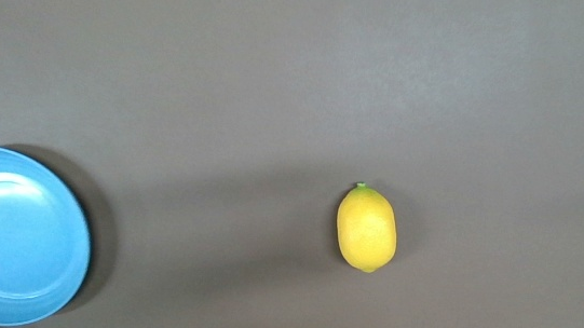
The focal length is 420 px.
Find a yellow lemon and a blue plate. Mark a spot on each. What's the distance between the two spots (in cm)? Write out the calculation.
Yellow lemon: pixel (366, 228), depth ≈ 41.5 cm
Blue plate: pixel (31, 236), depth ≈ 46.3 cm
Offset in the image plane ≈ 37.2 cm
Depth offset = 46.3 − 41.5 = 4.8 cm
Total distance = √(offset in the image plane² + depth offset²) = √(37.2² + 4.8²) = 37.5 cm
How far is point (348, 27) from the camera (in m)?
0.427
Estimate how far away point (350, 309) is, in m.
0.486
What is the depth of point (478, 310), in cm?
48.6
